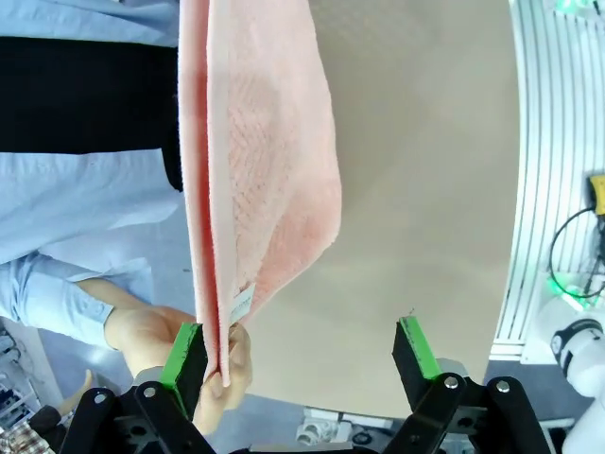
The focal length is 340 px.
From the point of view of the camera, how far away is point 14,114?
0.318 meters

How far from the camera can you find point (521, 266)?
2.098ft

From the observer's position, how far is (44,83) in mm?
346

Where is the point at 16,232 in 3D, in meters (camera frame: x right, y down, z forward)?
(-0.388, -0.001, 0.352)

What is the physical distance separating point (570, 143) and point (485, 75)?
0.967 feet

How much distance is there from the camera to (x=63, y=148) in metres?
0.401

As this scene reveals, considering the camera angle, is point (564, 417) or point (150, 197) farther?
point (564, 417)

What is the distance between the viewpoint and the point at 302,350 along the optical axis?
0.664 metres

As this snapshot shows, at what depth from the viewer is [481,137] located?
1.578ft

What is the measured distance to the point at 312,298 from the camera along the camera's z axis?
2.065 feet

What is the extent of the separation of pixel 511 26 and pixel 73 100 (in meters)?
0.697

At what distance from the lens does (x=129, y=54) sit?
0.456 metres

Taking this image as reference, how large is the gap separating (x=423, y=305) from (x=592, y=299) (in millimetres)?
417

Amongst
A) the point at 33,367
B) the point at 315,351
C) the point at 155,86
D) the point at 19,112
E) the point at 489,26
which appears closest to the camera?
the point at 19,112

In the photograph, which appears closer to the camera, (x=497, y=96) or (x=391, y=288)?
(x=497, y=96)

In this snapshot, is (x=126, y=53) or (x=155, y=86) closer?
(x=126, y=53)

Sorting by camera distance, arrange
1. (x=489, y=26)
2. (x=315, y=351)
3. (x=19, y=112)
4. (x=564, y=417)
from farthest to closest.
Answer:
(x=564, y=417) > (x=315, y=351) > (x=489, y=26) > (x=19, y=112)

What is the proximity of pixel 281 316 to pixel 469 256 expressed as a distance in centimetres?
36.8

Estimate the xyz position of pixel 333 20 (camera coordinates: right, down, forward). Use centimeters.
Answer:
(5.4, -35.6, 49.8)

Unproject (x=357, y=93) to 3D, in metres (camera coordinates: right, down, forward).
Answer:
(0.092, -0.226, 0.519)

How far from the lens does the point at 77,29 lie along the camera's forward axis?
35.5 cm

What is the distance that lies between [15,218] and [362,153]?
21.08 inches

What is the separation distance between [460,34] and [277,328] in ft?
2.087
